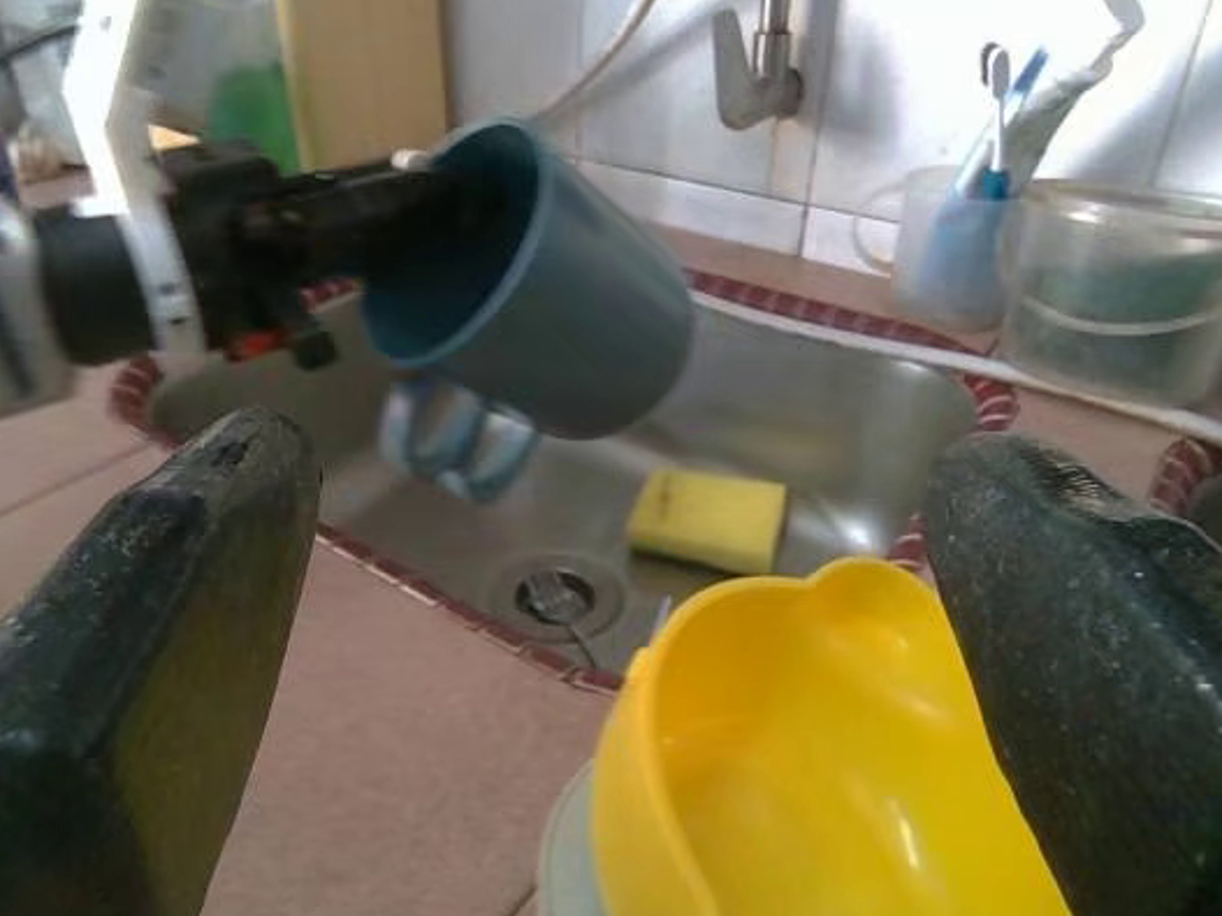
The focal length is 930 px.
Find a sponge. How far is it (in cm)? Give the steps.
Pixel: (719, 522)
Endpoints: (633, 510), (779, 531)
Size in pixels = sqrt((779 - 633)^2 + (531 - 510)^2) = 148 px
Actual size ≈ 9.6 cm
Distance from the camera = focal length * actual size / size in pixels = 930 * 9.6 / 148 = 60.3 cm
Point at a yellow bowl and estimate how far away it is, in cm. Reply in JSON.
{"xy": [808, 819], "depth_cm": 21.3}
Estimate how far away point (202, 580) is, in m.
0.069
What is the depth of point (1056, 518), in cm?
7.6
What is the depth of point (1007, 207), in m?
0.501
